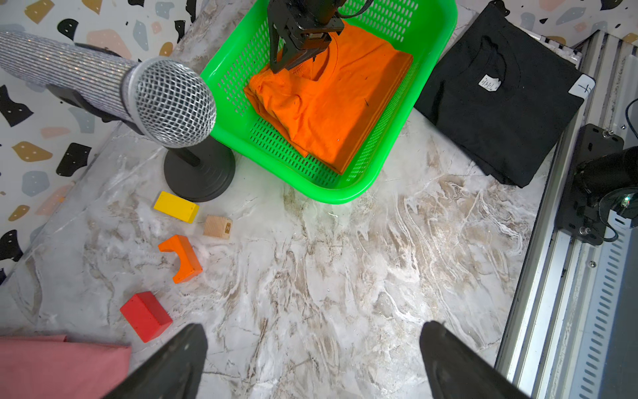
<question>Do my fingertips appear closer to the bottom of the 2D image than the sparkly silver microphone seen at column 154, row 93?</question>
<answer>yes</answer>
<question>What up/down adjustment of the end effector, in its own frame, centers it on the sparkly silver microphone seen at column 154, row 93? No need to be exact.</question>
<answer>up 8 centimetres</answer>
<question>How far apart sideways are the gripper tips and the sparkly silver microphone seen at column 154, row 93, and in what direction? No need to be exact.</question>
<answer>left 10 centimetres</answer>
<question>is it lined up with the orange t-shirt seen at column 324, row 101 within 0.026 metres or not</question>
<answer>no</answer>
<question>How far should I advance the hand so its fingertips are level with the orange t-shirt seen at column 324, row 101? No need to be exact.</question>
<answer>35 centimetres</answer>
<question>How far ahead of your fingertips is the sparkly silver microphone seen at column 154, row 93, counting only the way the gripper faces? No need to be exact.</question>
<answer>8 centimetres</answer>
